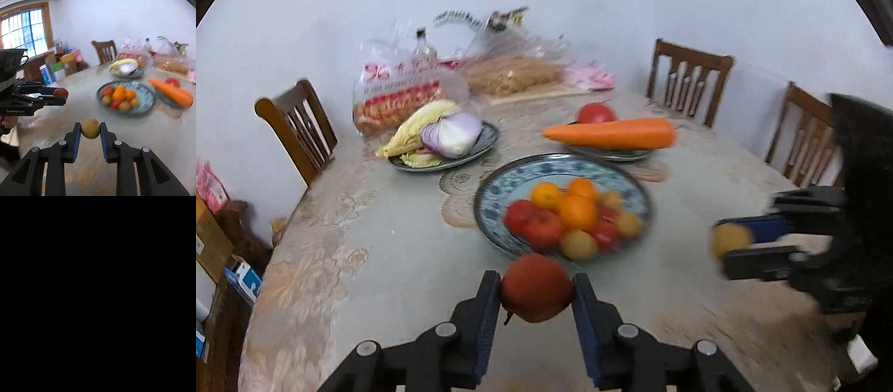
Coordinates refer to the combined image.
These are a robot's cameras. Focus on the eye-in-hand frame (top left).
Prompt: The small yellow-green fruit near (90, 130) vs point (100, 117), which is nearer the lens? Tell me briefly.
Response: Closer: the small yellow-green fruit near (90, 130)

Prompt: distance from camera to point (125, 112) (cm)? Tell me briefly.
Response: Around 19.9 centimetres.

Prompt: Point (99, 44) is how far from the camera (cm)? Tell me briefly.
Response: 83.2 centimetres.

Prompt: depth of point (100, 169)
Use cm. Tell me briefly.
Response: I'd say 11.6 centimetres.

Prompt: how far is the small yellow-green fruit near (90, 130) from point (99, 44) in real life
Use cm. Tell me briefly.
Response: I'd say 93.3 centimetres.

